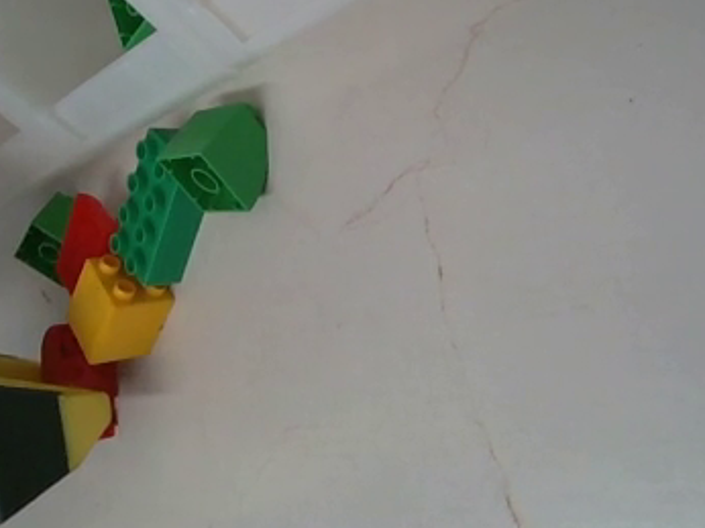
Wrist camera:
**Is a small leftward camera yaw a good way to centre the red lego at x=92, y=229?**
yes

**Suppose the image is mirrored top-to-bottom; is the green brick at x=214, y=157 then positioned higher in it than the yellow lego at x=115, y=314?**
no

